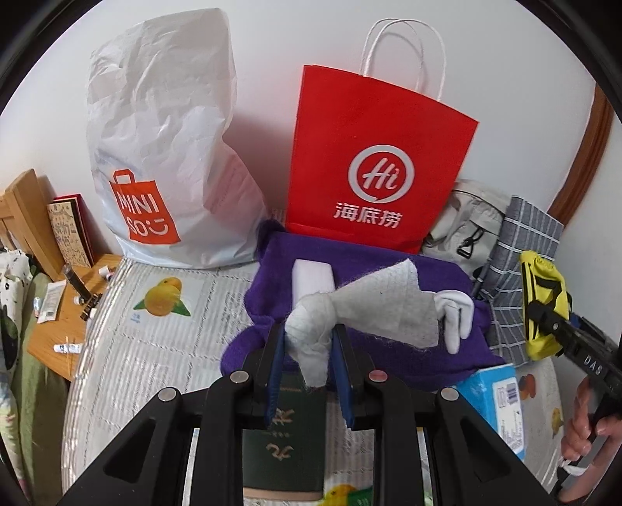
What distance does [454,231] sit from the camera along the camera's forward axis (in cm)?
34.8

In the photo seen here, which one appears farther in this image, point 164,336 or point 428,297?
point 164,336

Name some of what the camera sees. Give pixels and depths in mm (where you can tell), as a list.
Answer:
- white wall (272, 58)
- red paper bag (373, 156): 252 mm

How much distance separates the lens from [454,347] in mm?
283

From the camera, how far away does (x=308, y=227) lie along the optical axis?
0.346 metres

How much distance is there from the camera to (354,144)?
0.244m

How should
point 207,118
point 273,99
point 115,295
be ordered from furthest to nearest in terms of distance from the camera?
point 273,99
point 115,295
point 207,118

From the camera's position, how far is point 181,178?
0.611 feet

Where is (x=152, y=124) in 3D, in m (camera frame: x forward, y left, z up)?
(0.144, 0.132, 0.125)

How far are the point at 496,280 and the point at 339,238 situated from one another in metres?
0.278

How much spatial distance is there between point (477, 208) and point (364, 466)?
0.402 metres

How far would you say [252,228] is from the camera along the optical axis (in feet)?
1.045

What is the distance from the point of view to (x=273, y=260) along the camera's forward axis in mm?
317

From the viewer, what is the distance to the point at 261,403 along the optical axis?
0.067 m

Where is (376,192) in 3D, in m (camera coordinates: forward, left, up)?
(0.290, -0.090, 0.102)

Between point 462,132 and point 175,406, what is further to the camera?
point 462,132

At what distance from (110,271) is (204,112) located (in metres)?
0.543

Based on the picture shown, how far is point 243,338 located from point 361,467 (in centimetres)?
19.7
